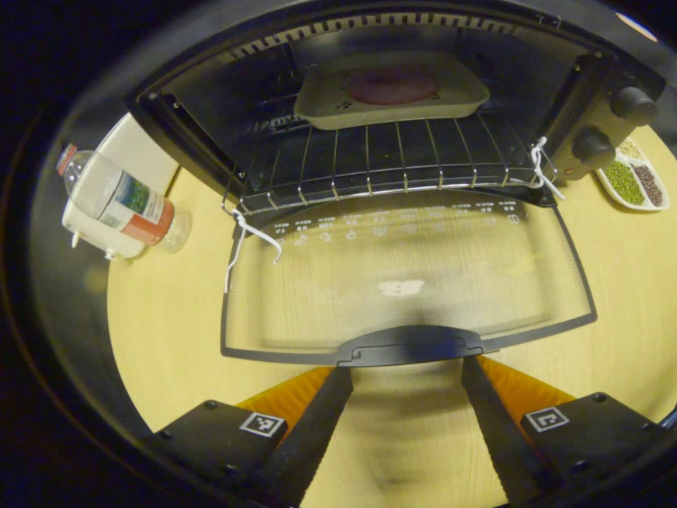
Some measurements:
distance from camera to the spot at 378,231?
201 millimetres
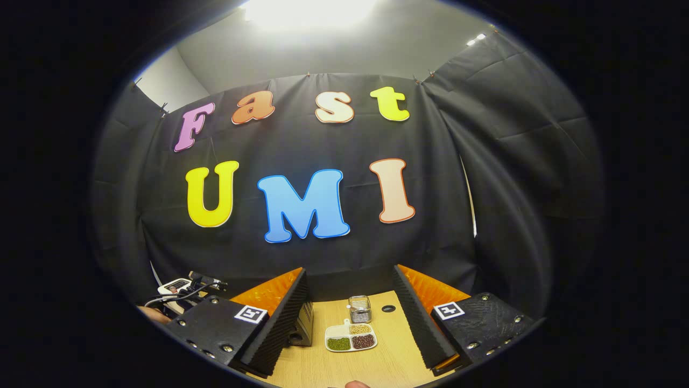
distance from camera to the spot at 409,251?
724 millimetres
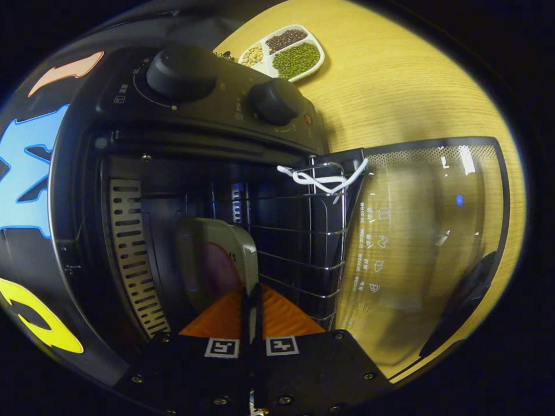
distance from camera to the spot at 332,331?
66 millimetres
